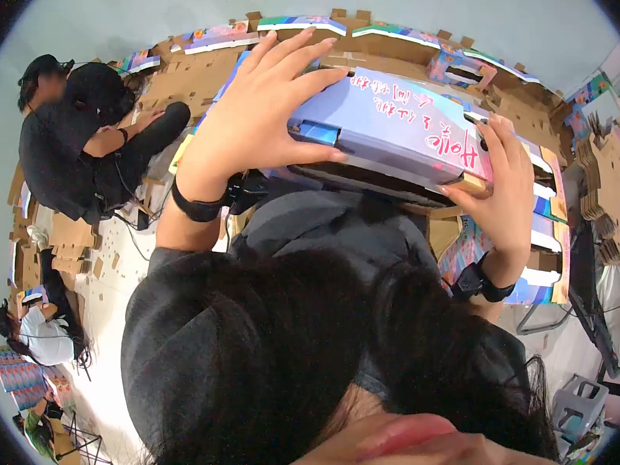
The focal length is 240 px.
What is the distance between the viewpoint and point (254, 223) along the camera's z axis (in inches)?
18.78

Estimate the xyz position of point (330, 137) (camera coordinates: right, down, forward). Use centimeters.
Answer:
(1.9, -9.1, 21.5)

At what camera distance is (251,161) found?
18.9 cm

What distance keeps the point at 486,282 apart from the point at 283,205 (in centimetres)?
36.9

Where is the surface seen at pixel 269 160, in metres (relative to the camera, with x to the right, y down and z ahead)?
(-0.035, -0.061, 0.195)

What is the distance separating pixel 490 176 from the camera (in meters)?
0.205

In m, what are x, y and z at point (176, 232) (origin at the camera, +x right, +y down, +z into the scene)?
(-0.158, 0.000, 0.249)

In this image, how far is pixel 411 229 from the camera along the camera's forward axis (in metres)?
0.435

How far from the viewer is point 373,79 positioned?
0.679 feet

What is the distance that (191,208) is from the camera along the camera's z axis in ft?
0.701

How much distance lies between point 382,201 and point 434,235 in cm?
16.7

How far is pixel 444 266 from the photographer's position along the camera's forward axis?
2.218 ft

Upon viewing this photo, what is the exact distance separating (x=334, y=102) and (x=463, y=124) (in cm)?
15.0

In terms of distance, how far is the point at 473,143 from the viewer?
0.207 meters

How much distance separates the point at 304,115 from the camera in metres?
0.205

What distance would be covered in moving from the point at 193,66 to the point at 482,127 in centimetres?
160.3

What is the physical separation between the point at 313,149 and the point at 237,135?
7.5cm

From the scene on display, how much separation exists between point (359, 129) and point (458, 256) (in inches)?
22.29
